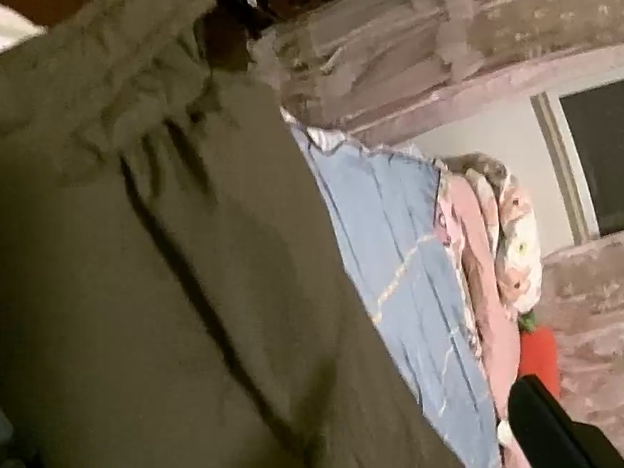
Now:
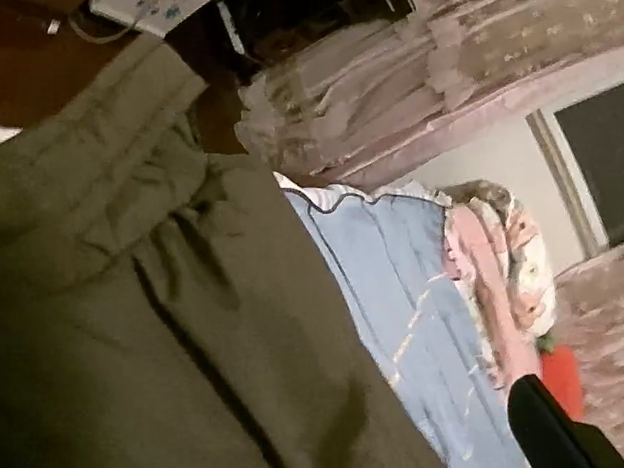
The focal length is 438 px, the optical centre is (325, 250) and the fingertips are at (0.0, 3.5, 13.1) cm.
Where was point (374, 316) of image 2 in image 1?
[362, 256]
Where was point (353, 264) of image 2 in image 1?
[347, 205]
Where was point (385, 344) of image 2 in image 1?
[371, 284]
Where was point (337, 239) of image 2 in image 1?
[334, 179]
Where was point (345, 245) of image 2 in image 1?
[341, 186]
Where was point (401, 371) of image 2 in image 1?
[384, 313]
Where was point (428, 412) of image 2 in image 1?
[407, 357]
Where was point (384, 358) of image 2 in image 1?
[369, 296]
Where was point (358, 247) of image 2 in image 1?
[353, 192]
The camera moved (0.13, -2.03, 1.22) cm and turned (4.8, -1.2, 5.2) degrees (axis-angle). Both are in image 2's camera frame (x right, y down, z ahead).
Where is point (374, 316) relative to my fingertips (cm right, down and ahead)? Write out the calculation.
Same point in image 1: (362, 256)
Lens distortion: small
Without the rotation = (362, 256) rotated by (-4.8, 1.2, -5.2) degrees = (373, 289)
Parallax in y = 289 - 316 = -27 px
Pixels from centre = 289 - 250 = 39 px
Depth = (focal length * move down - pixels from centre * move ahead) / parallax = (438 * (-2.03) - 39 * 1.22) / (-27) = (-889.14 - 47.58) / (-27) = -936.72 / (-27) = 34.7 cm
Right of the camera = (x - centre x) * depth / focal length = (374 - 325) * 34.7 / 438 = 3.9 cm
Down from the camera = (y - centre y) * depth / focal length = (316 - 250) * 34.7 / 438 = 5.2 cm
Offset = (right, down, depth) - fingertips = (3.9, 5.2, 34.7) - (0.0, 3.5, 13.1) = (3.9, 1.7, 21.6) cm
If I closed now, would that point be between the fingertips? no
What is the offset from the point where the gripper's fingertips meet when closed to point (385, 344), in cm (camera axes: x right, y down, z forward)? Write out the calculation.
Same point in image 1: (371, 284)
Lens distortion: too large to triangulate
Depth: about 33.3 cm
Right of the camera: about 4.7 cm
Down from the camera: about 7.3 cm
Offset = (right, down, depth) - fingertips = (4.7, 7.3, 33.3) - (0.0, 3.5, 13.1) = (4.7, 3.8, 20.2) cm
If I closed now, would that point be between the fingertips? no
